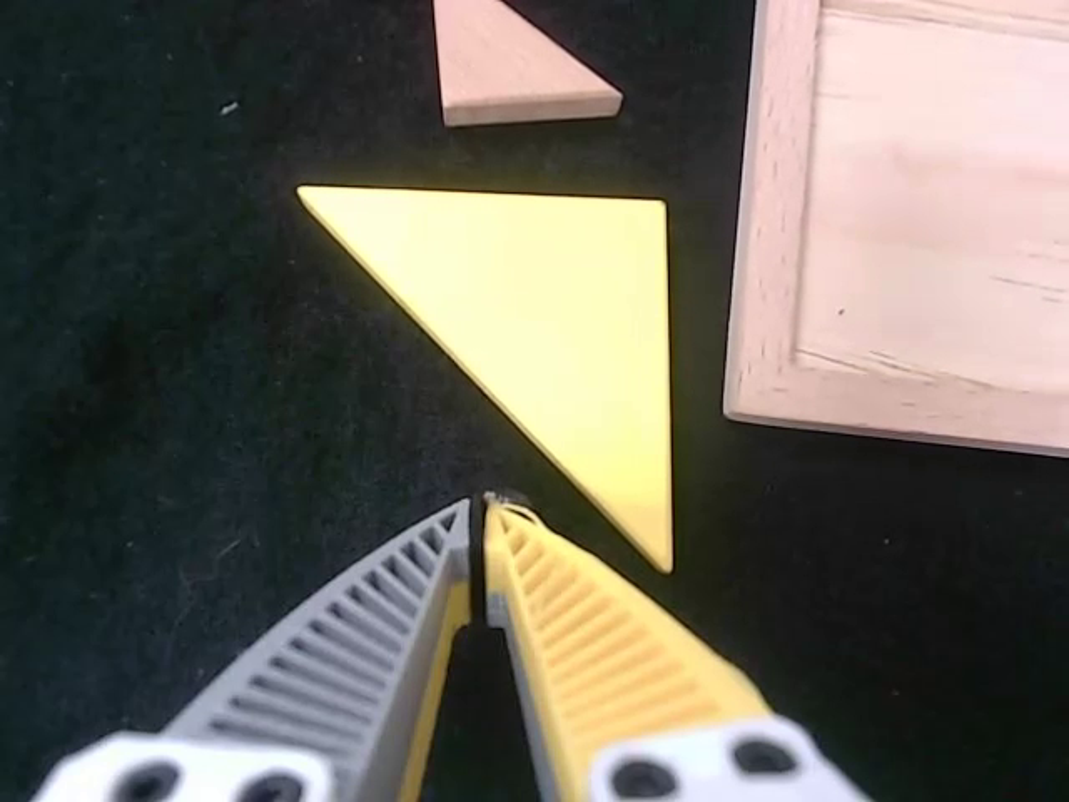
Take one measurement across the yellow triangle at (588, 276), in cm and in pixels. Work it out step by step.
Physical size: about 4.9 cm
Endpoints: (478, 384), (664, 204)
Apparent size = sqrt((664 - 478)^2 + (384 - 204)^2) = 259 px
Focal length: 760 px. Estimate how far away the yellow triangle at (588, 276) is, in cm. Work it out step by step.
Distance from the camera = focal length * physical size / apparent size = 760 * 4.9 / 259 = 14.4 cm
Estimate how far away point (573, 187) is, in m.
0.145
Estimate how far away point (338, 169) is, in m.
0.145
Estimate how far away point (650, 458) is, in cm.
13.9
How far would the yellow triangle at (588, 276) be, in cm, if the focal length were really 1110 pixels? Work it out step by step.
Distance from the camera = focal length * physical size / apparent size = 1110 * 4.9 / 259 = 21.0 cm
